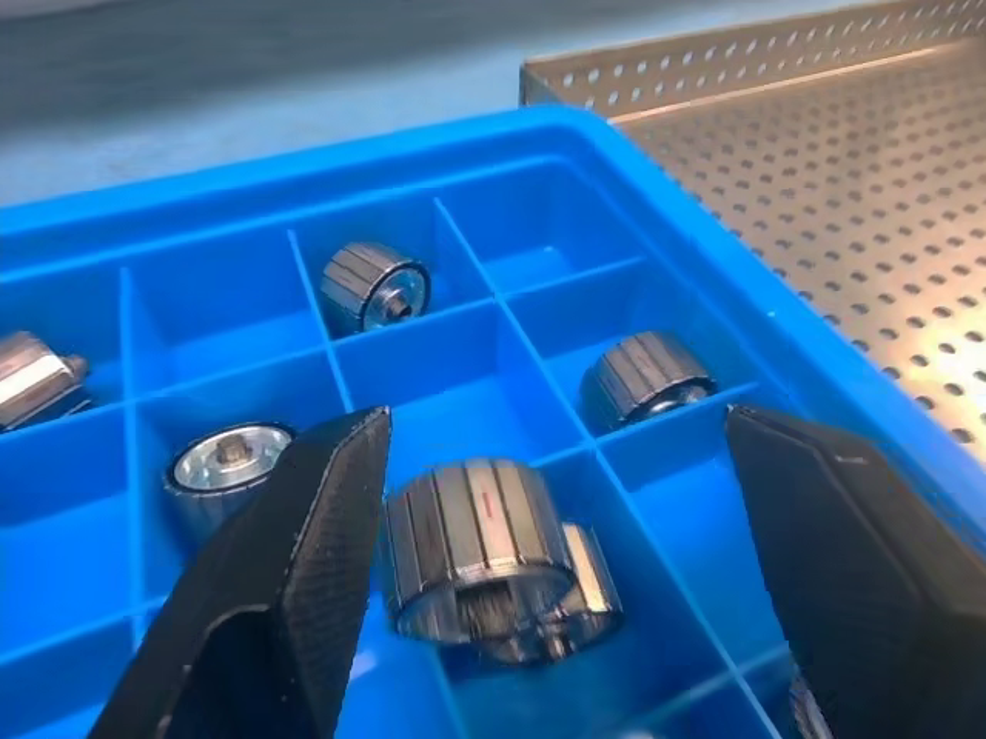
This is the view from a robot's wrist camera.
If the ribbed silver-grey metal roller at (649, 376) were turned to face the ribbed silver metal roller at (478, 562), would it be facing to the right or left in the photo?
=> left
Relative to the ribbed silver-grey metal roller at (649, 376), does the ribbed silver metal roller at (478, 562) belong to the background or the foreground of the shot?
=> the foreground
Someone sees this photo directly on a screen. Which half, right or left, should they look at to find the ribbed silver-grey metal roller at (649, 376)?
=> right
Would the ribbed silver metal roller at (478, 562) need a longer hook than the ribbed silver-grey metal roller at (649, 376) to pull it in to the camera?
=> no
